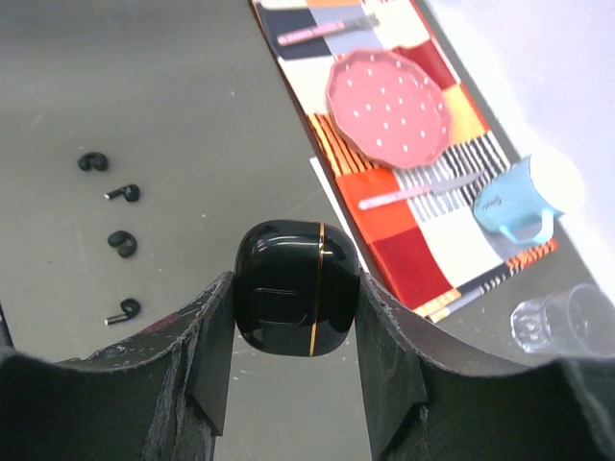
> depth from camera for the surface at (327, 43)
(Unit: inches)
About 21.5 inches from the camera.
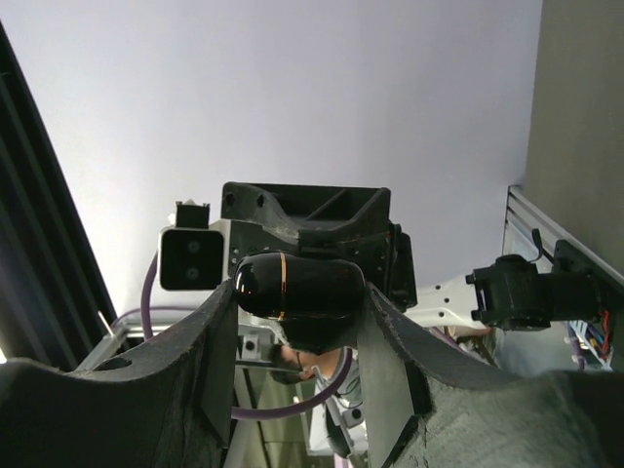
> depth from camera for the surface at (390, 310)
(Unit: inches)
About 4.3 inches from the camera.
